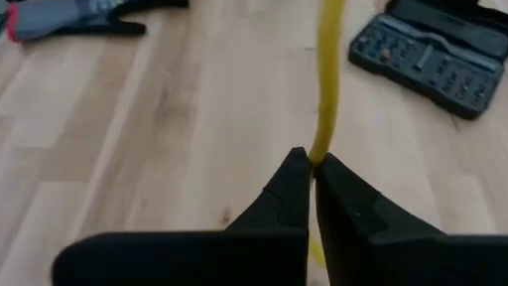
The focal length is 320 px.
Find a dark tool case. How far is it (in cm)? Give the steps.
Location: (438, 42)
Opposite edges: (384, 12), (502, 71)
Span in the image = sqrt((502 - 384)^2 + (71 - 12)^2) = 132 px
True span: about 15.0 cm
Depth = focal length * true span / span in the image = 320 * 15.0 / 132 = 36.4 cm
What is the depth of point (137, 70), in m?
0.373
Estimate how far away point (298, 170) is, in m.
0.088
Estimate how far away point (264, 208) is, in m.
0.067
